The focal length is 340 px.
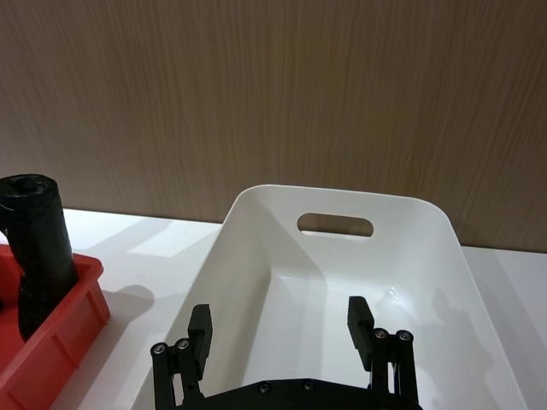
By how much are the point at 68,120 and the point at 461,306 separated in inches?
19.02

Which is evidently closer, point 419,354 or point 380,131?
point 419,354

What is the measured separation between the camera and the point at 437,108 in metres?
0.353

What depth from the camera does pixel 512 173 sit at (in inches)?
14.89

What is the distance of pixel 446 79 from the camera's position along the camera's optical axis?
335 mm

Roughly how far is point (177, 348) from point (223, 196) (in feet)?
1.102

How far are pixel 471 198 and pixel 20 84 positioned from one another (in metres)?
0.574

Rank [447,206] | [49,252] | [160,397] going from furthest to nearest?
1. [447,206]
2. [49,252]
3. [160,397]

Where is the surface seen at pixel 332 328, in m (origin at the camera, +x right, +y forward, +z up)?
(0.062, 0.344, -0.126)

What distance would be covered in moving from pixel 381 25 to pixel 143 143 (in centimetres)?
31.0

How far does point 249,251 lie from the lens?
0.358 metres

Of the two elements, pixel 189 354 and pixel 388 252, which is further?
pixel 388 252

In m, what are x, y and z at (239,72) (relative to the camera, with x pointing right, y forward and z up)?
(-0.035, 0.365, 0.145)

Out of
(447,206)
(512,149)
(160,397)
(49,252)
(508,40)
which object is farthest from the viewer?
(447,206)

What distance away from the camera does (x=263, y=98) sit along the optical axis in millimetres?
377

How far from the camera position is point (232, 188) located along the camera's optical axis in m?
0.454

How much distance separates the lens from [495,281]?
40.0cm

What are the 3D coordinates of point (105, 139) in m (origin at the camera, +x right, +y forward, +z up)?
(-0.221, 0.443, 0.087)

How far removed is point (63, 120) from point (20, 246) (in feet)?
0.774

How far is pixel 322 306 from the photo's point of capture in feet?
1.200

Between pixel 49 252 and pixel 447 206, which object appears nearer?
pixel 49 252

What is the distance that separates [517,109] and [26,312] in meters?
0.507

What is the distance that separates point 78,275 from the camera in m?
0.310
